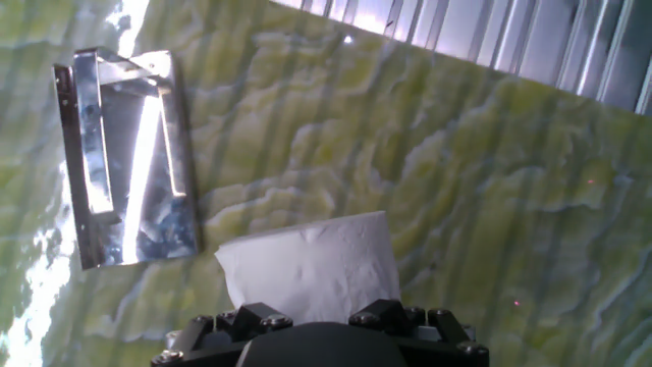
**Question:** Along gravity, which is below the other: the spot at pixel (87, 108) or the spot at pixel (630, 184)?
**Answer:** the spot at pixel (630, 184)

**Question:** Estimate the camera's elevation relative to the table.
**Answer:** 423 millimetres

